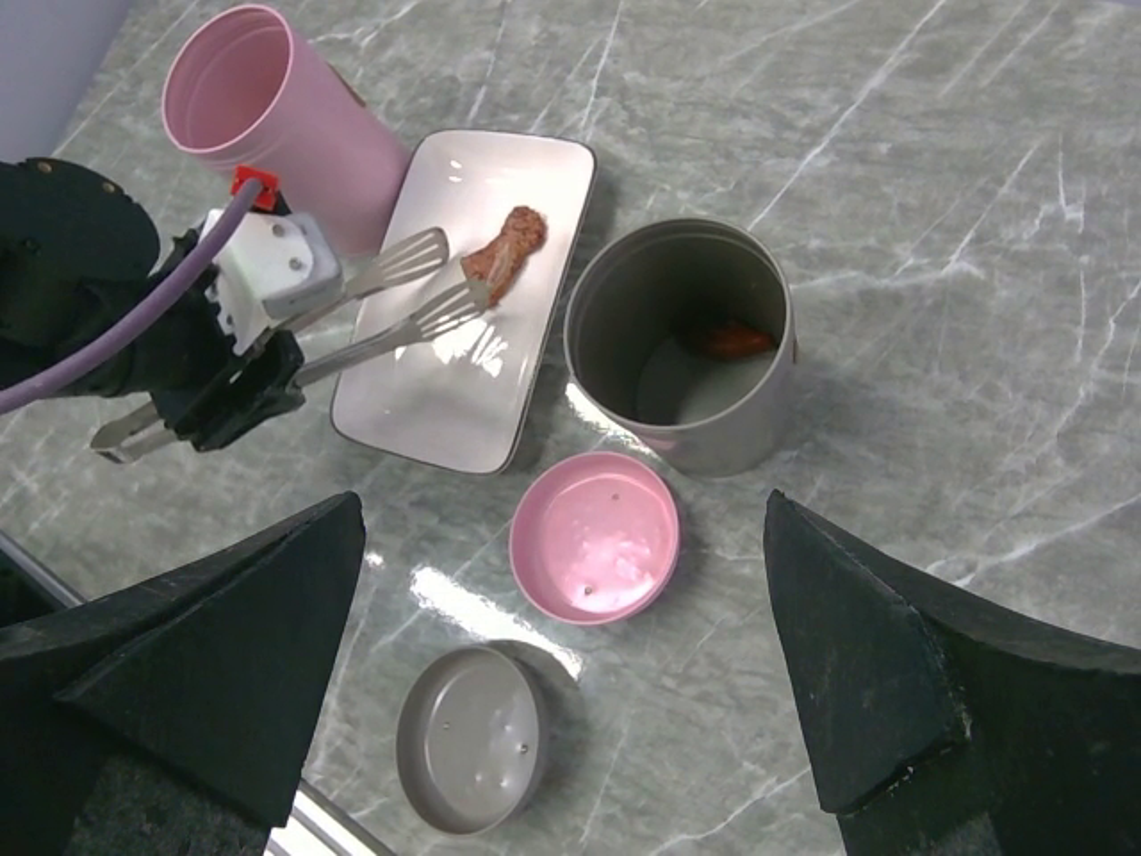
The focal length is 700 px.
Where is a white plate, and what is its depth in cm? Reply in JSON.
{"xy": [448, 382], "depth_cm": 51.3}
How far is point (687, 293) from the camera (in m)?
0.412
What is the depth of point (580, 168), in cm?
49.8
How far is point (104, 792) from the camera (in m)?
0.072
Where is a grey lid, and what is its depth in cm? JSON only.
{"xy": [473, 735], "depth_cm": 46.3}
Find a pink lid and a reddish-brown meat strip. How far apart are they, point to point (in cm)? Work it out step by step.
Pink lid: at (592, 537), depth ≈ 46.4 cm
Reddish-brown meat strip: at (503, 250), depth ≈ 50.0 cm
Difference across the image ≈ 20.9 cm
Depth difference = 50.0 - 46.4 = 3.6 cm
Straight-line distance = sqrt(difference across the image^2 + depth difference^2) = sqrt(20.9^2 + 3.6^2) = 21.2 cm
